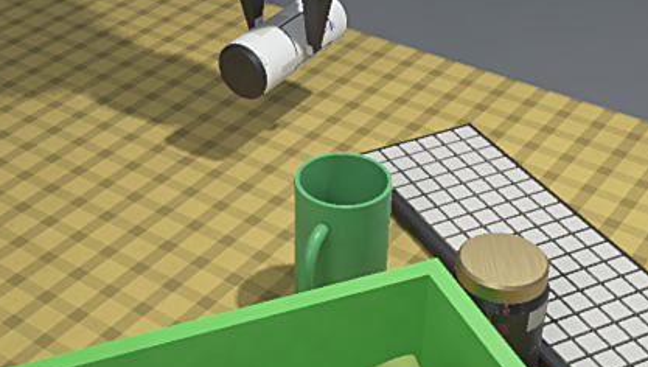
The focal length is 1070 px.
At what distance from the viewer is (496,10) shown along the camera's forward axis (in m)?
2.63

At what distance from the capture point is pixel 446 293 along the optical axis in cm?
64.9

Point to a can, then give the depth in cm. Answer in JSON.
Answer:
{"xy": [274, 50], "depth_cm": 91.3}

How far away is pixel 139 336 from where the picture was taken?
0.61 meters

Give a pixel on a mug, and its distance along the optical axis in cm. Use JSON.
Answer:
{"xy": [341, 227], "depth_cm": 75.3}

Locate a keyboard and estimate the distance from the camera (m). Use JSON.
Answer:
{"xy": [627, 339], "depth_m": 0.772}

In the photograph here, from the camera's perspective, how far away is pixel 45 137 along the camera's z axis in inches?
39.32

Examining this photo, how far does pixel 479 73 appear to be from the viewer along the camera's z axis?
1.11 m

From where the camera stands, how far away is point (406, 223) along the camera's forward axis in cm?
89.1
